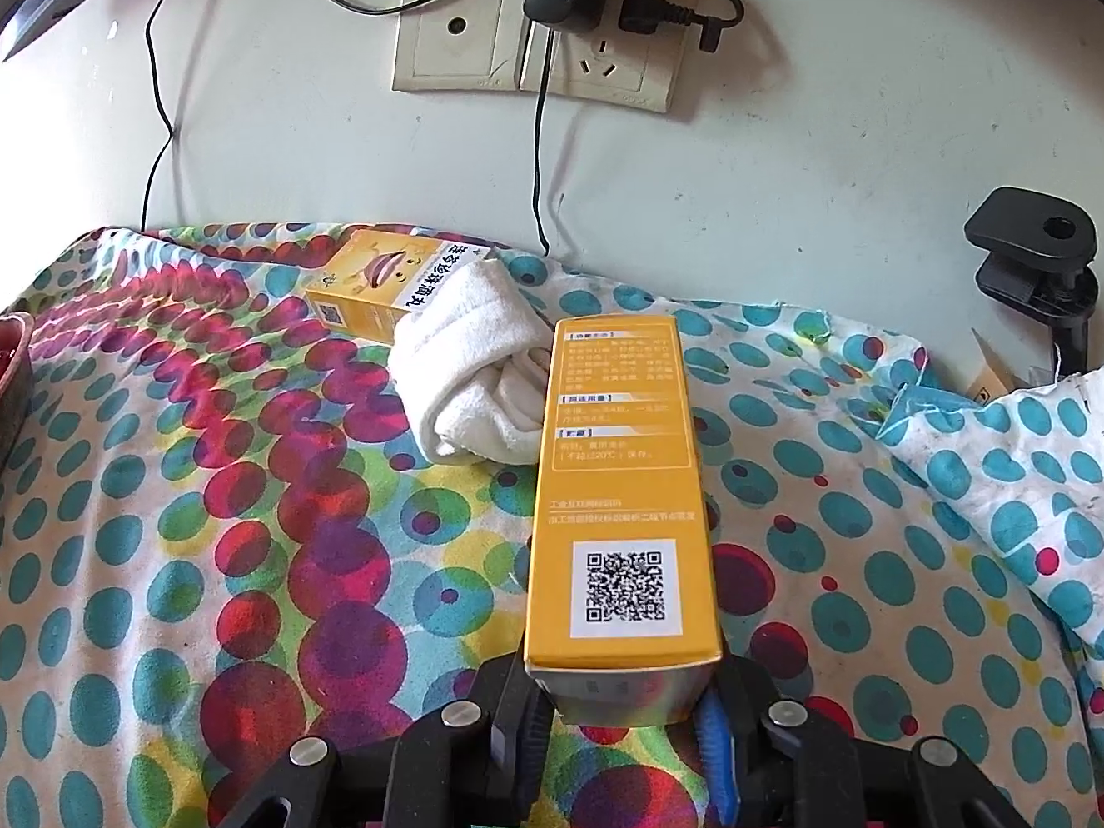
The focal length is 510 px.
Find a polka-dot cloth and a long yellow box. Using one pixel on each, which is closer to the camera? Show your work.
Polka-dot cloth: pixel (206, 546), depth ≈ 13.4 cm
Long yellow box: pixel (623, 495), depth ≈ 8.8 cm
Compare the depths: 8.8 < 13.4
Answer: long yellow box
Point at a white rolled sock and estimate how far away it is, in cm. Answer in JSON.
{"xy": [474, 371], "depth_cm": 15.0}
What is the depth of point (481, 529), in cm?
16.4
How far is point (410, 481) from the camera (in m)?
0.17
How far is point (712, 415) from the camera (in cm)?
23.0
